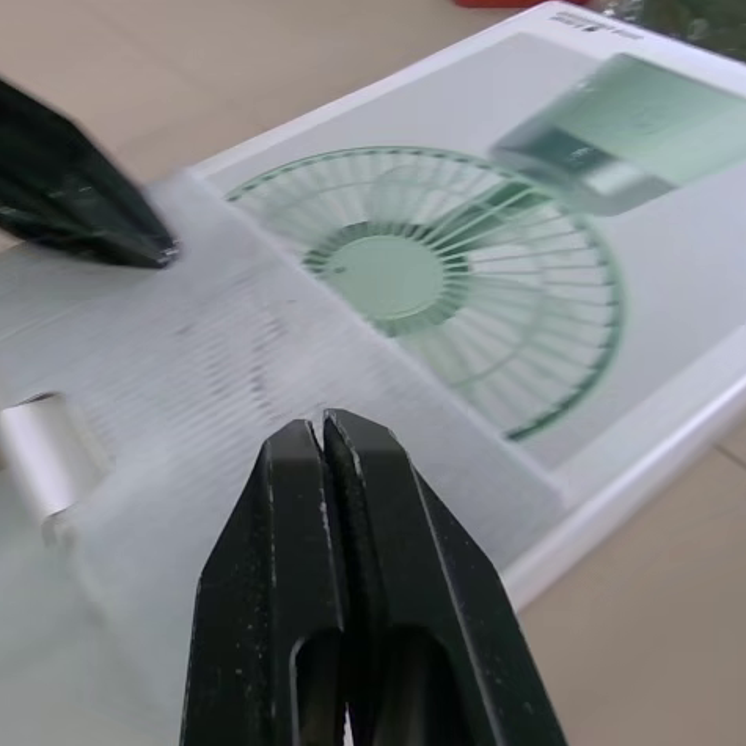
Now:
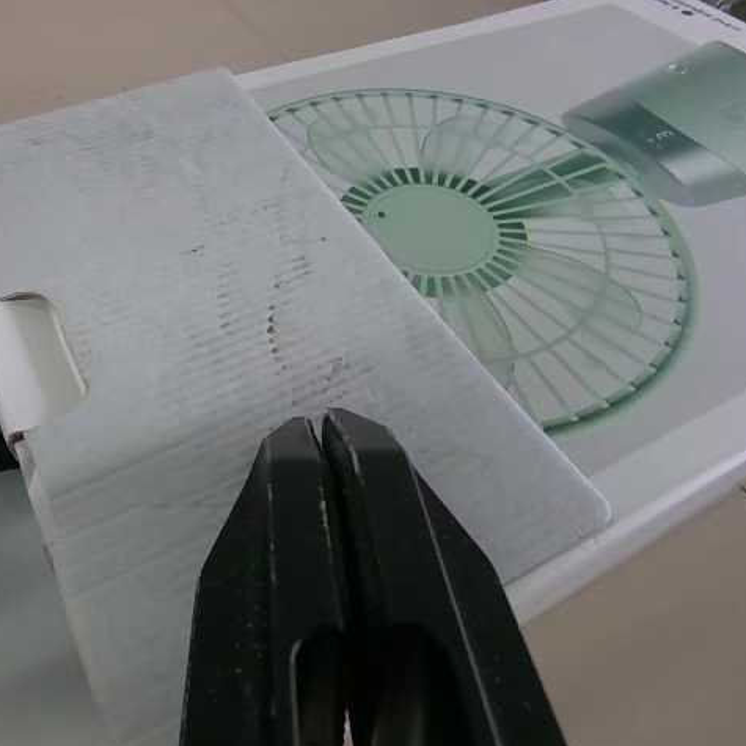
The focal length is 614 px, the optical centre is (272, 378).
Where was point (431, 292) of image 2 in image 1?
[391, 332]
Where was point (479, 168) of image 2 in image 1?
[421, 212]
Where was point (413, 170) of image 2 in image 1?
[363, 224]
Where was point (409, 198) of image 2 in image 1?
[362, 251]
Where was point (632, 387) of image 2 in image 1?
[576, 389]
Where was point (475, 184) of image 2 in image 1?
[418, 228]
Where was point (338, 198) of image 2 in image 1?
[300, 262]
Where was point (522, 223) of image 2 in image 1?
[464, 257]
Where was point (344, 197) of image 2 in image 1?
[305, 259]
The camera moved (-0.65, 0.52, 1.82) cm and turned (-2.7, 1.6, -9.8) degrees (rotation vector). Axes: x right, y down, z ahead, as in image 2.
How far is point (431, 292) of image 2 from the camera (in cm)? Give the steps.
Same point in image 1: (391, 332)
Lens distortion: small
Corrected for the turn = (391, 332) rotated by (2.7, -1.6, 9.8) degrees = (382, 323)
Parallax in x = 382 - 431 = -49 px
Pixels from centre = 382 - 272 = 110 px
Depth = (focal length · move right - pixels from centre · move ahead) / parallax = (614 · (-0.65) - 110 · 1.82) / (-49) = (-399.1 - 200.2) / (-49) = -599.3 / (-49) = 12.2 cm
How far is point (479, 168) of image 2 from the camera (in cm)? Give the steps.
Same point in image 1: (421, 212)
Lens distortion: small
Corrected for the turn = (421, 212) rotated by (2.7, -1.6, 9.8) degrees = (433, 209)
Parallax in x = 433 - 479 = -46 px
Pixels from centre = 433 - 272 = 161 px
Depth = (focal length · move right - pixels from centre · move ahead) / parallax = (614 · (-0.65) - 161 · 1.82) / (-46) = (-399.1 - 293.02) / (-46) = -692.12 / (-46) = 15.0 cm
